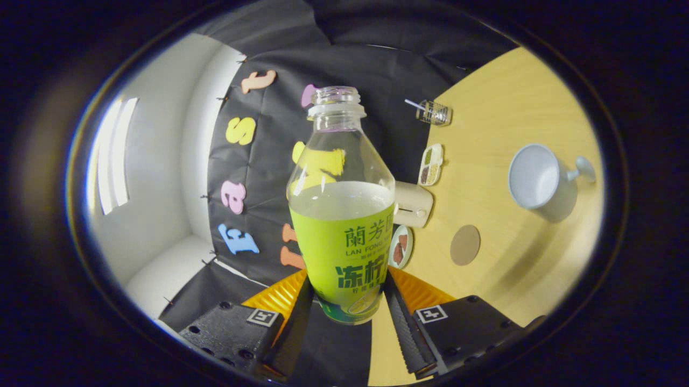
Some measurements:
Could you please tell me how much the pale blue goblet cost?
The photo can't show its price.

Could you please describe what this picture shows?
A gripper with black and orange jaws holds an open, green-labelled drink bottle in front of a wooden table with tableware and a black backdrop decorated with colourful letters.

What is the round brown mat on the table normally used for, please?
It is normally used for resting a cup or glass on to protect the table.

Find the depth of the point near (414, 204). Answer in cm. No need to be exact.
52

